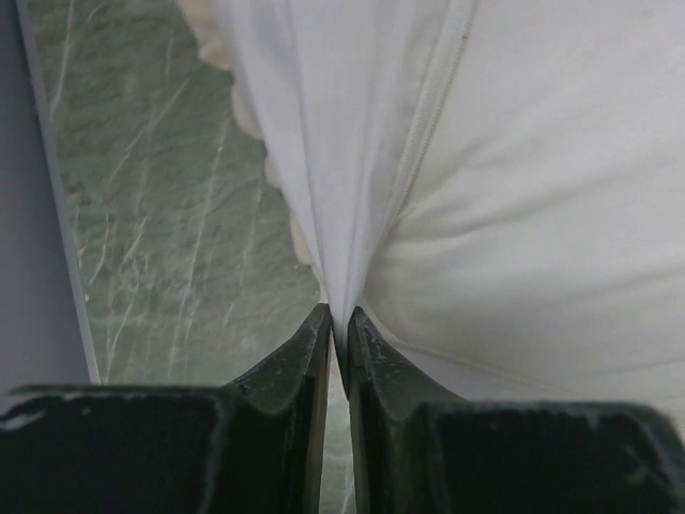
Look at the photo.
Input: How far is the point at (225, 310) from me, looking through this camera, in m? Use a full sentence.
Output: Along the camera's viewing axis, the point at (225, 310) is 0.312 meters out.
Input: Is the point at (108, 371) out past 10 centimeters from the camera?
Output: Yes.
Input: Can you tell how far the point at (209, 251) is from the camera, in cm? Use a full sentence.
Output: Along the camera's viewing axis, the point at (209, 251) is 30.8 centimeters out.
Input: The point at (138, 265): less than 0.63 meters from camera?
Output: Yes.
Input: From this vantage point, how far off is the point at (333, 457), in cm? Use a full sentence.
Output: The point at (333, 457) is at a depth of 31.9 centimeters.
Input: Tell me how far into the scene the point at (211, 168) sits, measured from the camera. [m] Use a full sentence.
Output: The point at (211, 168) lies at roughly 0.301 meters from the camera.
